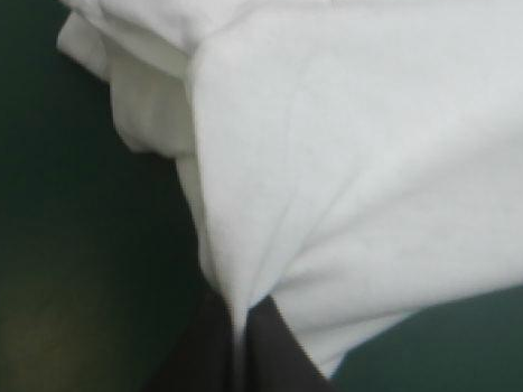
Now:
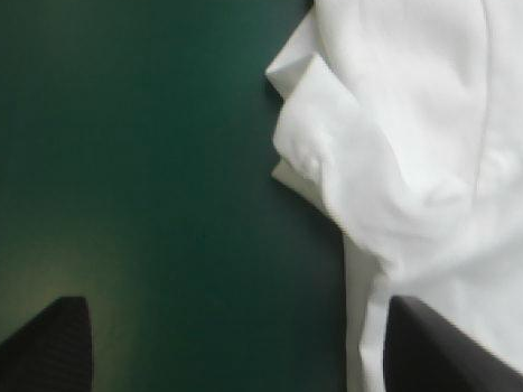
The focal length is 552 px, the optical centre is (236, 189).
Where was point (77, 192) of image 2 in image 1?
out of view
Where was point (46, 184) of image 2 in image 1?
out of view
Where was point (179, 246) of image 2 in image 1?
out of view
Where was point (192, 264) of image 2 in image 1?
out of view
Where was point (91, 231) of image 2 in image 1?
out of view
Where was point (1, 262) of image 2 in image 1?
out of view
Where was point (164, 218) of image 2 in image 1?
out of view
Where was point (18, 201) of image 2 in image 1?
out of view
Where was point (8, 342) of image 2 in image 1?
on the gripper
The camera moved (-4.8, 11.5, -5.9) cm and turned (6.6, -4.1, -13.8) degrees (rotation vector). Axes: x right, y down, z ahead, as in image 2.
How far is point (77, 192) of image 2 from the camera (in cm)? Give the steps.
In image 1: out of view, so can't triangulate
Estimated depth ≈ 25.9 cm
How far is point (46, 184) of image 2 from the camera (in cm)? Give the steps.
In image 1: out of view, so can't triangulate
Estimated depth ≈ 26.1 cm
